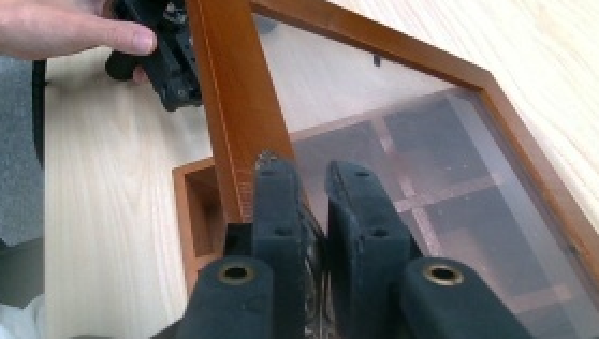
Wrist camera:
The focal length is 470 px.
> depth from camera for pixel (385,292)
8.1 centimetres
> Measure pixel (316,318) to pixel (3,222), straight line.
126.8 centimetres
> How far does pixel (3,222) lie from the point of view of this shot?
111.5 centimetres
> What distance separates pixel (316,318) from the camera?
9.3 centimetres
> Is pixel (595,95) more distant from the camera than 75 centimetres?
no
> I'd like the distance from the camera to pixel (561,61).
35.7 centimetres
